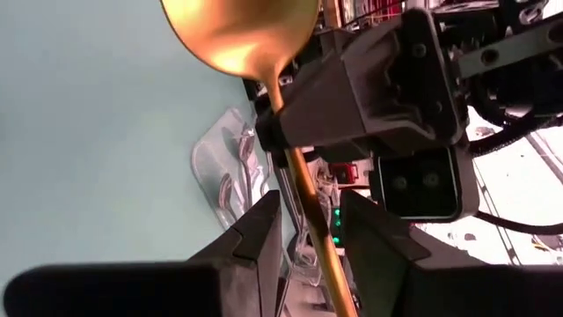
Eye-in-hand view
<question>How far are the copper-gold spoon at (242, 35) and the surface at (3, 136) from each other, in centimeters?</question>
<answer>I'd say 17.7 cm.</answer>
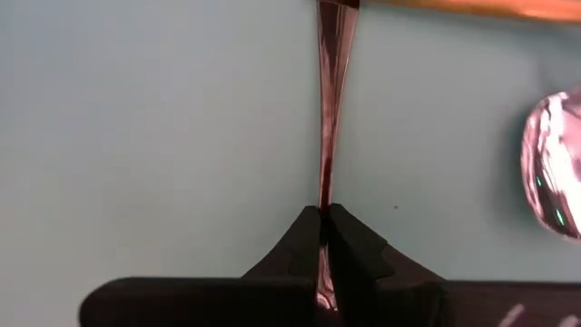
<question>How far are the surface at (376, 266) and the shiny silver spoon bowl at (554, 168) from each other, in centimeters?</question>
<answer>I'd say 7.4 cm.</answer>
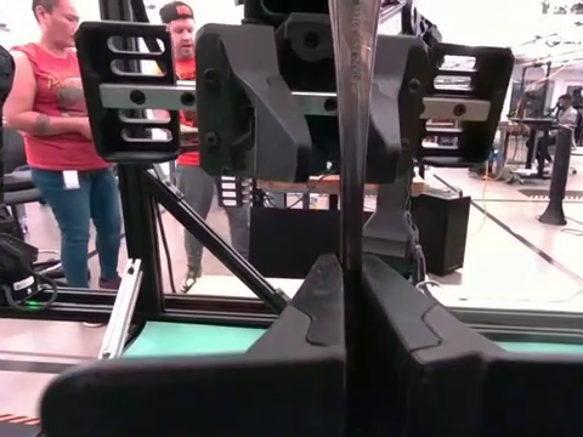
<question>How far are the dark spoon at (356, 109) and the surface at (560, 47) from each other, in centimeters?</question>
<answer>I'd say 510.0 cm.</answer>
